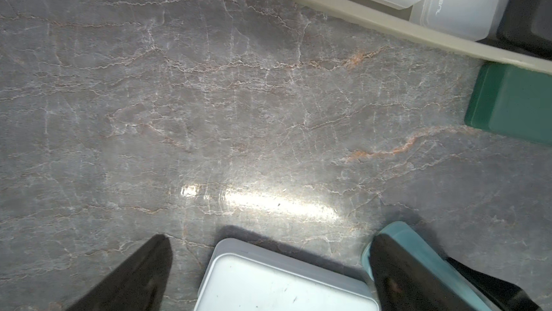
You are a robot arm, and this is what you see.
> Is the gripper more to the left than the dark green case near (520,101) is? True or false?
true
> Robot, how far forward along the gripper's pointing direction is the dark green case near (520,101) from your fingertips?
~14.8 centimeters
